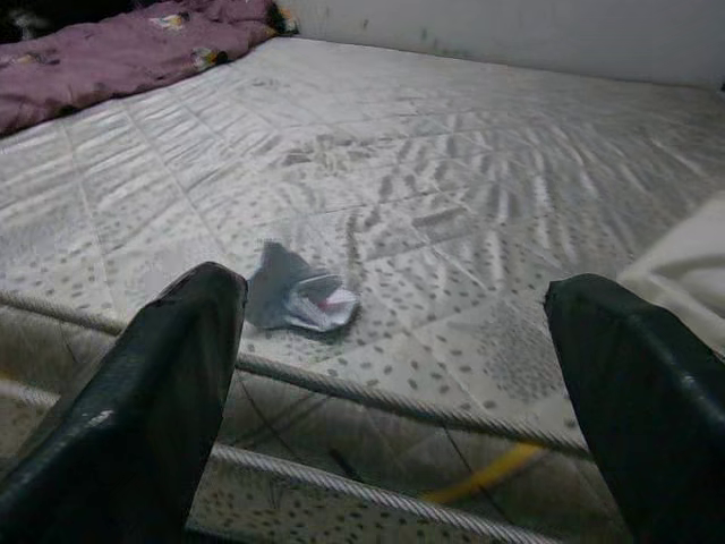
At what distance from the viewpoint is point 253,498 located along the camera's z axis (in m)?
0.355

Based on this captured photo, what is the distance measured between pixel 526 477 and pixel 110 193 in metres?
0.493

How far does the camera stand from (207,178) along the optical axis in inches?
22.11

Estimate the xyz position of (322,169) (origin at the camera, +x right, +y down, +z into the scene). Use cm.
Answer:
(-5.2, -13.0, 60.6)

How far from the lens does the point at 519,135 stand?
0.800 metres

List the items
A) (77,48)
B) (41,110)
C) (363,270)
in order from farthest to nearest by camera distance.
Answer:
1. (77,48)
2. (41,110)
3. (363,270)

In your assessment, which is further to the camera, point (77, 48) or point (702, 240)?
point (77, 48)

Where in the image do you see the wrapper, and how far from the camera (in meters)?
(298,298), 0.346 meters

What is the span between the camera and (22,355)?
1.143ft

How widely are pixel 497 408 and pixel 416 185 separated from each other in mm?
346

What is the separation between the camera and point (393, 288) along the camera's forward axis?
0.404m

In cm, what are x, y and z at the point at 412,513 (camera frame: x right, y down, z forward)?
(3.4, 16.3, 30.6)

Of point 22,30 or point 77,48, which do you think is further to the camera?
point 22,30

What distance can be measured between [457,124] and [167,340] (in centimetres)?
82.1

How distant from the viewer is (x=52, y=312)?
0.348 metres

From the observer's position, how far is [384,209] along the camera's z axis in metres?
0.528

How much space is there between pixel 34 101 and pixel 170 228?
1.341 ft

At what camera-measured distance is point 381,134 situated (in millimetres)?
739
